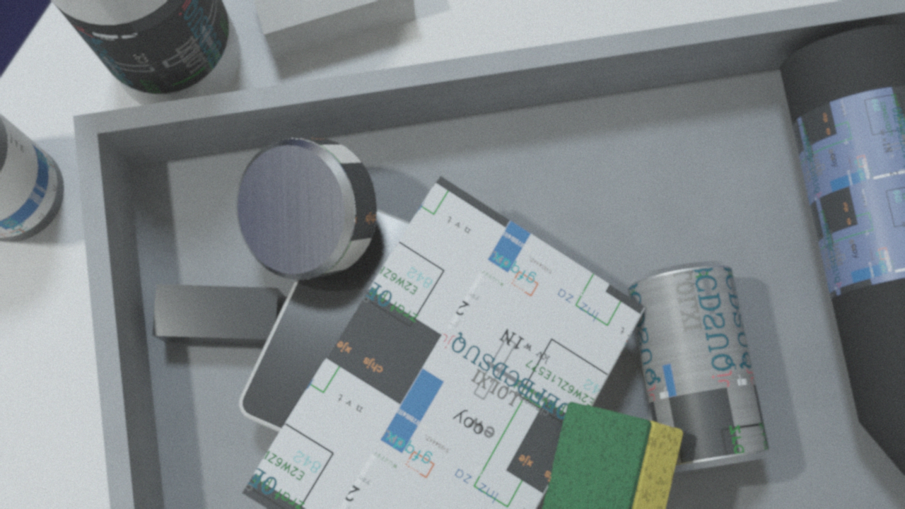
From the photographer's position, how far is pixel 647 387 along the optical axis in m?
0.739

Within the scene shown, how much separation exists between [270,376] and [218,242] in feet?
0.368

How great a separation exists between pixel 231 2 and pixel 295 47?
0.062 metres

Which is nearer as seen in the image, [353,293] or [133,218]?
[353,293]

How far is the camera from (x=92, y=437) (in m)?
0.773

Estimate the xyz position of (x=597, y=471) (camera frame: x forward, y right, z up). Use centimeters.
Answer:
(67.4, 8.2, -12.3)

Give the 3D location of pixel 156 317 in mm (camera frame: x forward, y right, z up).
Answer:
(752, -186, -39)

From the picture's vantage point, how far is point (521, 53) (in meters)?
0.745

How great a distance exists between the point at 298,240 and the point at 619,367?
22.6 centimetres

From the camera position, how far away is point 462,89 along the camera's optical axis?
2.498 ft

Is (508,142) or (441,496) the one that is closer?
(441,496)

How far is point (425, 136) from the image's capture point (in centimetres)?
80.9

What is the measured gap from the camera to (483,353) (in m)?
0.700

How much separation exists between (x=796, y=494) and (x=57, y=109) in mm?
554

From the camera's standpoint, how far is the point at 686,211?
2.615 feet

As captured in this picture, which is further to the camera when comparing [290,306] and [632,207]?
[632,207]

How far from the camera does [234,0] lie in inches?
32.83
